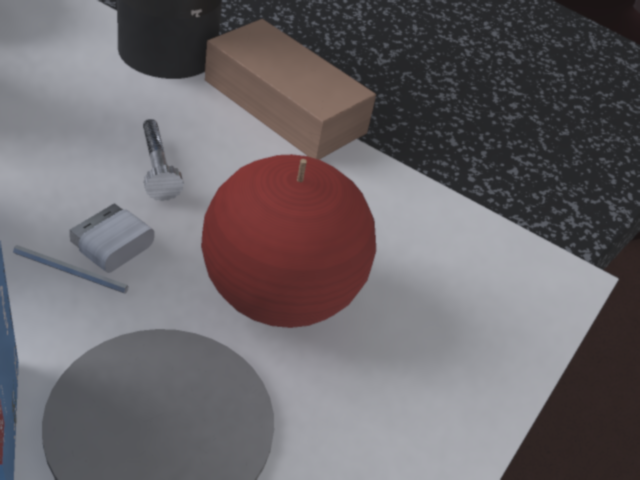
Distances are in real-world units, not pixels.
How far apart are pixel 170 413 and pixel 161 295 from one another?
66 mm

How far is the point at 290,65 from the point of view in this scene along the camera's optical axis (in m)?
0.488

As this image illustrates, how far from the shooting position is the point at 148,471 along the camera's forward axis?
32.6 centimetres

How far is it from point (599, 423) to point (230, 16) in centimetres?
110.3

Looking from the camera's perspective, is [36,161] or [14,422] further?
[36,161]

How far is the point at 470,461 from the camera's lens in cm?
35.5

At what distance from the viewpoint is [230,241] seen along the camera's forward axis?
349mm

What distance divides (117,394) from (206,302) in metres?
0.064

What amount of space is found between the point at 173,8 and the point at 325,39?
0.407 ft

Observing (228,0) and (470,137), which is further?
(228,0)

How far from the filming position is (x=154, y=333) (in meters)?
0.371

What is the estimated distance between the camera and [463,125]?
523 mm

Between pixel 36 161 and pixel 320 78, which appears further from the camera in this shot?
pixel 320 78

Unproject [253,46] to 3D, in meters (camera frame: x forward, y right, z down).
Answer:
(0.496, -0.038, -0.110)

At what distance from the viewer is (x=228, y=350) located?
0.371m

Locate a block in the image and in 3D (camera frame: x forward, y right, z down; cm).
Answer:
[289, 88], at (47.2, -1.7, -8.2)

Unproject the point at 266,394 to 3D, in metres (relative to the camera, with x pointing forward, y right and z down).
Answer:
(0.358, -0.022, 0.064)

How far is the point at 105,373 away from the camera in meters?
0.353
